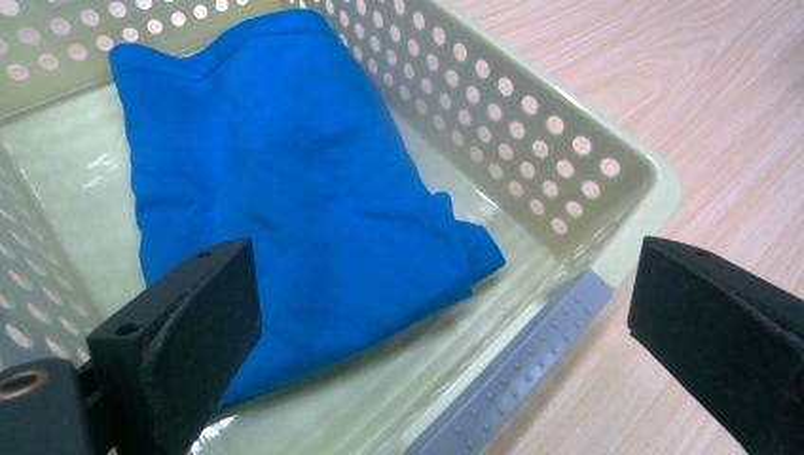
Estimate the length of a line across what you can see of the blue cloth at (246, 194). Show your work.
Actual span ≈ 14.6 cm
Opposite edges: (141, 249), (390, 121)
Apparent span = √((390 - 141)² + (249 - 121)²) = 280 px
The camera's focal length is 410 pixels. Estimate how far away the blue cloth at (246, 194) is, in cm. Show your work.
Depth = focal length × actual span / apparent span = 410 × 14.6 / 280 = 21.4 cm
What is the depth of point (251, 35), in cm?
24.3
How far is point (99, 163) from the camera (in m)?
0.22
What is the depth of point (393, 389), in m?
0.18
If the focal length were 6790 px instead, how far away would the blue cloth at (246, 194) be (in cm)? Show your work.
Depth = focal length × actual span / apparent span = 6790 × 14.6 / 280 = 354.1 cm
